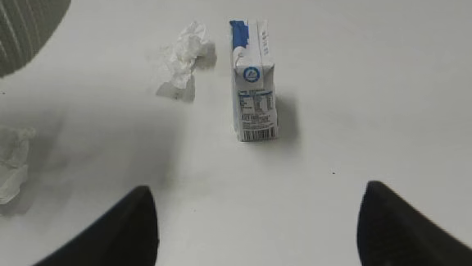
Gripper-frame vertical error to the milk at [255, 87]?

Move 2.6 centimeters down.

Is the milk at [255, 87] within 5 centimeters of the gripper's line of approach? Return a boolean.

true

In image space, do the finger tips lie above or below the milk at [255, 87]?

The finger tips appear below the milk at [255, 87] in the photo.

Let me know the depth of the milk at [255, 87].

About 32.0 centimeters from the camera.

